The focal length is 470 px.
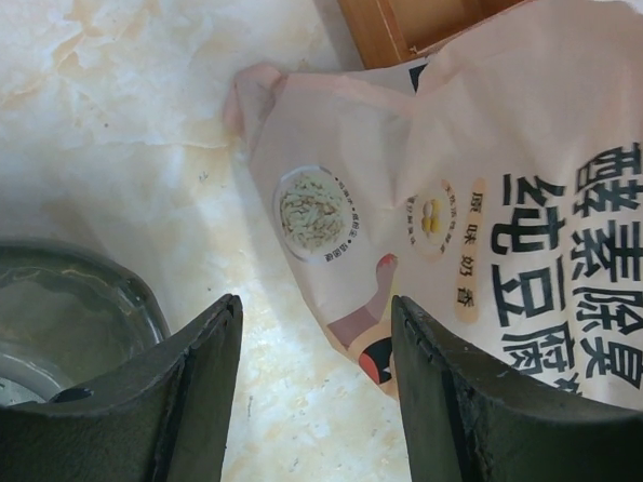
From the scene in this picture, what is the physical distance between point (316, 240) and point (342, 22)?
139 millimetres

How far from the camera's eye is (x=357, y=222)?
0.235 metres

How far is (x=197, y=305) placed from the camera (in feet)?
0.964

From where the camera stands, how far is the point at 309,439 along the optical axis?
12.96 inches

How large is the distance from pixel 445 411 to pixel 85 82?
0.853 feet

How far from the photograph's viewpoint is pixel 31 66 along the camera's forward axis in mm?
250

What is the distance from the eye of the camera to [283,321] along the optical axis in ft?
1.017

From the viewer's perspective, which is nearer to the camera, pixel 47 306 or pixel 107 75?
pixel 47 306

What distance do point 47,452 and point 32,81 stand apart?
0.871 feet

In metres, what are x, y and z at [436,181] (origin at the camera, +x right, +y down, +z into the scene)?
(0.046, -0.024, 0.189)

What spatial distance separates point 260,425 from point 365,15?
10.51 inches

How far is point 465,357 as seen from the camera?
0.312ft

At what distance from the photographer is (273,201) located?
0.261m

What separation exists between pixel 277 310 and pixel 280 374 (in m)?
0.045

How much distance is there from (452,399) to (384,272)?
0.485 ft

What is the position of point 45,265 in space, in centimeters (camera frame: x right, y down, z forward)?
(-12.0, 1.1, 20.0)

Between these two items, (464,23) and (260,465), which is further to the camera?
(260,465)

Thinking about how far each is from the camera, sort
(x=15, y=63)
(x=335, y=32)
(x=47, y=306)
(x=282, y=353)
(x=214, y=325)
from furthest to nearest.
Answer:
(x=282, y=353)
(x=335, y=32)
(x=15, y=63)
(x=47, y=306)
(x=214, y=325)

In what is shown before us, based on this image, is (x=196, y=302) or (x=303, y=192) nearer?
(x=303, y=192)

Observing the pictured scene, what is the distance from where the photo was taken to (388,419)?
1.124 feet

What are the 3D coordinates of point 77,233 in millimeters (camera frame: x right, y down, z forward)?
(-143, -4, 270)

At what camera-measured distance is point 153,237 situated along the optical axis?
28.1 centimetres

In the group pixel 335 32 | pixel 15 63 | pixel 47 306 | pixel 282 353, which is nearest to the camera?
pixel 47 306
